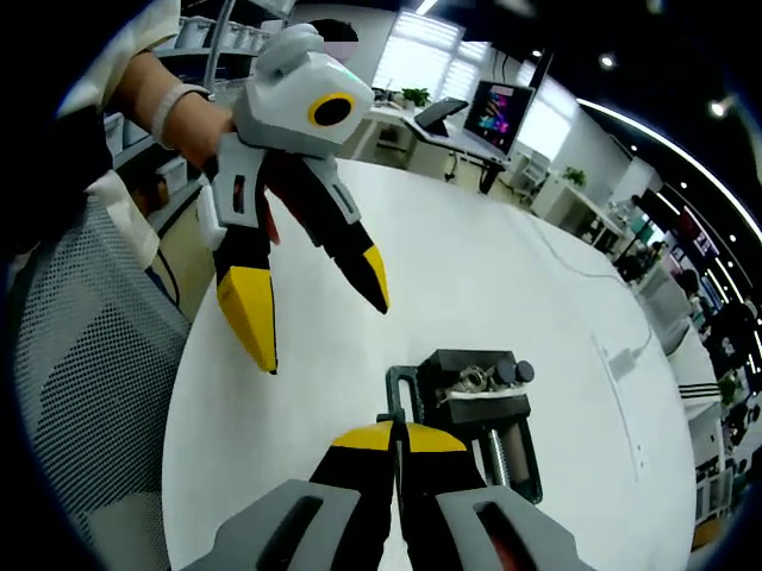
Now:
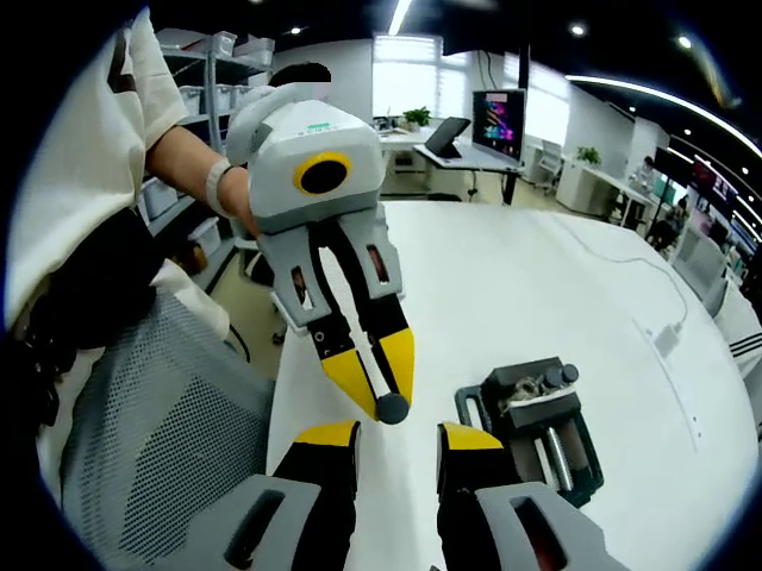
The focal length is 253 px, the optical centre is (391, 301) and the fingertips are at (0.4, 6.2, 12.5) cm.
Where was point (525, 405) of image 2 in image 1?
[468, 398]
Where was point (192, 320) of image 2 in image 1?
[115, 237]
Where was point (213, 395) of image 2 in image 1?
[125, 327]
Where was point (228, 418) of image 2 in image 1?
[136, 356]
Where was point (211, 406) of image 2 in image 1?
[121, 339]
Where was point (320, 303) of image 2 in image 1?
[250, 215]
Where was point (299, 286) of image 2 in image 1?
[236, 193]
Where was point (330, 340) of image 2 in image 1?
[246, 253]
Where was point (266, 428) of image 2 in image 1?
[176, 376]
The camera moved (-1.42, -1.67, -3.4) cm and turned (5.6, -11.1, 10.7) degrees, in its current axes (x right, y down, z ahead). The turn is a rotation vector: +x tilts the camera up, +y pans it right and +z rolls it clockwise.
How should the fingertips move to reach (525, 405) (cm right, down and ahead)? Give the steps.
Match in image 1: (468, 398)
Lens distortion: too large to triangulate
Depth by eye ≈ 17.7 cm
Right of the camera ≈ 11.2 cm
Down from the camera ≈ 8.7 cm
From the fingertips = (right, down, depth) - fingertips = (11.2, 8.7, 17.7) - (0.4, 6.2, 12.5) = (10.8, 2.5, 5.2) cm
Between the fingers? no
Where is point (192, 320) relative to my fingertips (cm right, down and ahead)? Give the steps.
Match in image 1: (115, 237)
Lens distortion: too large to triangulate
Depth by eye ≈ 17.1 cm
Right of the camera ≈ -17.5 cm
Down from the camera ≈ 1.7 cm
From the fingertips = (right, down, depth) - fingertips = (-17.5, 1.7, 17.1) - (0.4, 6.2, 12.5) = (-17.9, -4.5, 4.6) cm
Between the fingers? no
